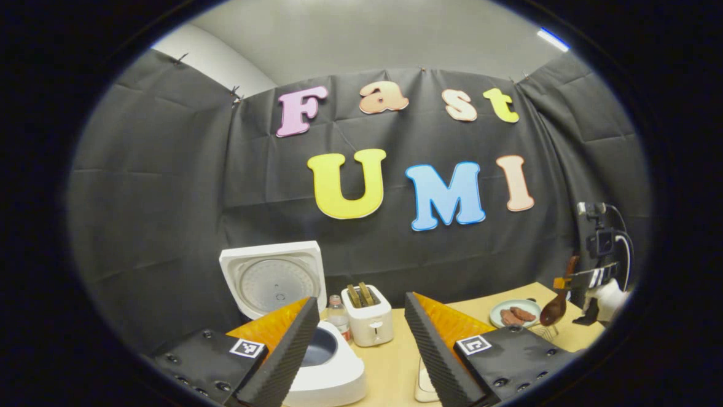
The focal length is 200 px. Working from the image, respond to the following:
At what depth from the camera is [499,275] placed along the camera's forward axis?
2.252ft

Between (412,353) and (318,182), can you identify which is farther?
(318,182)

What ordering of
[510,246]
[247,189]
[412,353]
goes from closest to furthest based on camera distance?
1. [412,353]
2. [510,246]
3. [247,189]

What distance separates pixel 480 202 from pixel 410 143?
43.9 cm

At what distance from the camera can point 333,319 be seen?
0.491 m

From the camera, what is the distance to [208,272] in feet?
2.107

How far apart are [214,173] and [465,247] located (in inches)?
50.44

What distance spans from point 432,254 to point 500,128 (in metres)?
0.823

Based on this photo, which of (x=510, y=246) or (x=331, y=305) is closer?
(x=331, y=305)

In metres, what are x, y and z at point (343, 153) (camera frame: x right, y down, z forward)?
(-0.084, -0.262, 0.872)

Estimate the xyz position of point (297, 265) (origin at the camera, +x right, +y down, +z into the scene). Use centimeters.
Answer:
(-15.2, 16.6, 42.7)

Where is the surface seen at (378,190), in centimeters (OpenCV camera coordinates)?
(7.4, -6.4, 83.6)

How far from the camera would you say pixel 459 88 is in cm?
83.1

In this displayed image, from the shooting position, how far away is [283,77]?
1.914 m

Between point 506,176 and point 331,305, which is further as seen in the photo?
point 506,176

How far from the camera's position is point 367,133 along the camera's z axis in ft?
2.867

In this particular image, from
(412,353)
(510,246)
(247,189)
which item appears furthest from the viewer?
(247,189)

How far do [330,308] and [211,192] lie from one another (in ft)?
2.718

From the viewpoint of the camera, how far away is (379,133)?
2.846 ft

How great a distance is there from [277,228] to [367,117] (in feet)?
2.427

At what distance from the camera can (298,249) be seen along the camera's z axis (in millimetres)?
417

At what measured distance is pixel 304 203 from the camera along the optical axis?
2.797 feet

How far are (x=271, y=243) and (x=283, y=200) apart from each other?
0.238 meters
